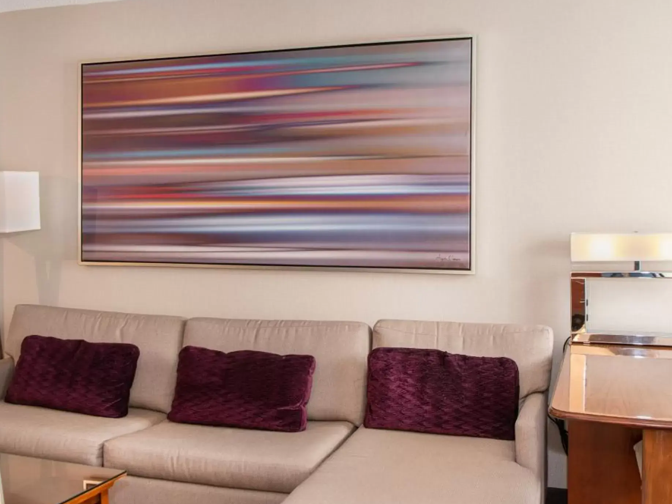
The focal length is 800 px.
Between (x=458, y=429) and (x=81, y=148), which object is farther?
(x=81, y=148)

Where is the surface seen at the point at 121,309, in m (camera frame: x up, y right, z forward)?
(-0.32, -1.20, 4.48)

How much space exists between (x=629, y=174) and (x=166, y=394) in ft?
7.85

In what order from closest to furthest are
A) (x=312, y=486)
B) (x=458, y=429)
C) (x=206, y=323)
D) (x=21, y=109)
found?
(x=312, y=486)
(x=458, y=429)
(x=206, y=323)
(x=21, y=109)

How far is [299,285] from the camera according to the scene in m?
4.12

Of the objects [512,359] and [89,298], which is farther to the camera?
[89,298]

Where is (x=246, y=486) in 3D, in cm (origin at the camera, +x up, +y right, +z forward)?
(-91, -35, 309)

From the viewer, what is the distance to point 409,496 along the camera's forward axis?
8.45 feet

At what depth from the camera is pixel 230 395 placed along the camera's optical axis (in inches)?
139

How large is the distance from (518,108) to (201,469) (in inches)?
84.5

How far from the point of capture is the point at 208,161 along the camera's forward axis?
13.8 feet

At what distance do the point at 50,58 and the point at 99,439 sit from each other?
232 centimetres

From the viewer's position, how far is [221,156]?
4.19 metres

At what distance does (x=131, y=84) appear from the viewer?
4.37m

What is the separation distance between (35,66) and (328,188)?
1.93m

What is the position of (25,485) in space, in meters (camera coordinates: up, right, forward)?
(-0.81, -1.07, 2.77)

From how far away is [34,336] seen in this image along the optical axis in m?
4.08

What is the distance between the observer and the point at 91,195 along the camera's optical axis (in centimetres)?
447

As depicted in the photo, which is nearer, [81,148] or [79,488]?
[79,488]

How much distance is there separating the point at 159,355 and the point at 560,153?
2149 mm

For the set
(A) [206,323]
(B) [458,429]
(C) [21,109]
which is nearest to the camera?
(B) [458,429]

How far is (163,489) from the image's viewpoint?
322 centimetres

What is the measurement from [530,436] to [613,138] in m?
1.48
